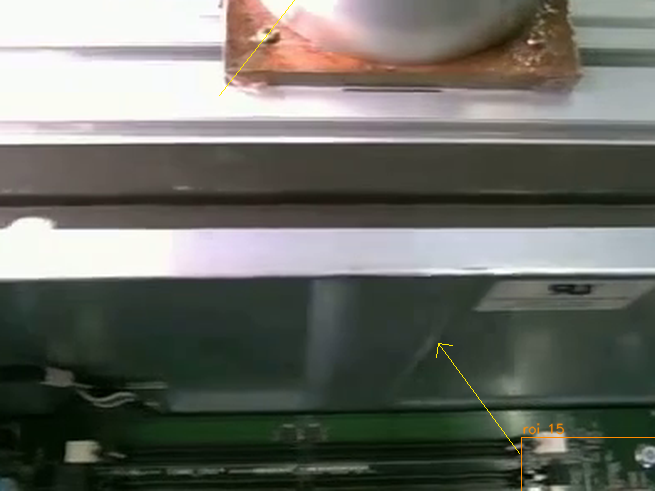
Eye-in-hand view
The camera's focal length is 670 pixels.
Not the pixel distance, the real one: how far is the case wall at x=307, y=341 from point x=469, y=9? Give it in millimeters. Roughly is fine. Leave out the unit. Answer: 186
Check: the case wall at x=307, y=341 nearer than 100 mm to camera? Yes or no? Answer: no
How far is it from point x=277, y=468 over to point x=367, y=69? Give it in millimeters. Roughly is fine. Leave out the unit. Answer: 175
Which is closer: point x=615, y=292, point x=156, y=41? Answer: point x=615, y=292
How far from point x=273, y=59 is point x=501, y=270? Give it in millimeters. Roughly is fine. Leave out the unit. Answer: 233
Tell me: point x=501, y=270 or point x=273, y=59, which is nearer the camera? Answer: point x=501, y=270
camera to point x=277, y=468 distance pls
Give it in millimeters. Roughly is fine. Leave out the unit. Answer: 213
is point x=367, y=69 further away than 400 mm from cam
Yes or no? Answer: no
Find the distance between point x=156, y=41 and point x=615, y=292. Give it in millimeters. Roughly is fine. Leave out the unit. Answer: 242
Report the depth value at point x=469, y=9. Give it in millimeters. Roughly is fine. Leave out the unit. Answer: 283
